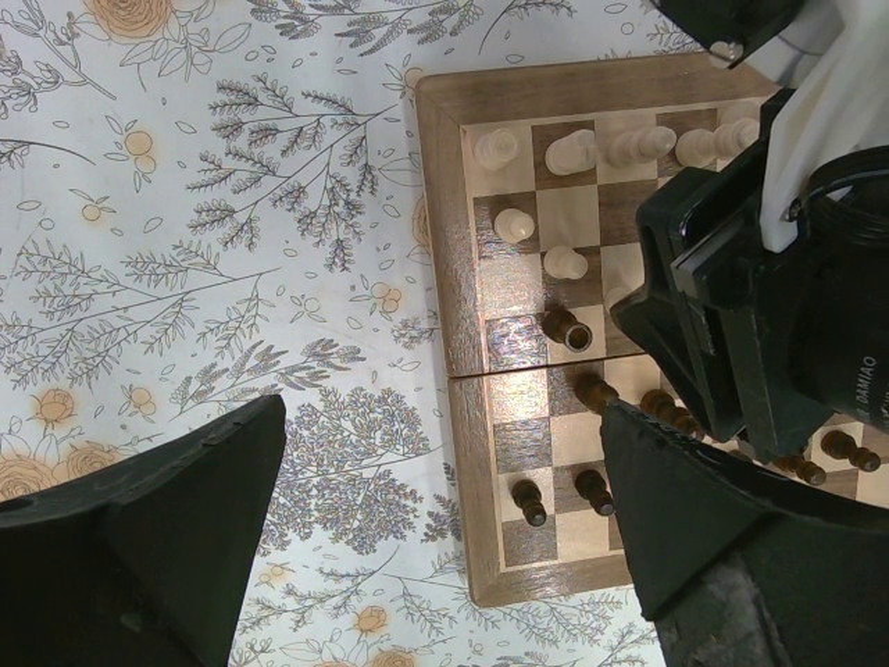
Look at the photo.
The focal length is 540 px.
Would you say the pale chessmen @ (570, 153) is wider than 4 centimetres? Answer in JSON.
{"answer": false}
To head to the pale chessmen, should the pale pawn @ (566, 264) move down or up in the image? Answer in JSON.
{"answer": "up"}
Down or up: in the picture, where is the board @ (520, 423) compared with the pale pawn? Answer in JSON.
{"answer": "down"}
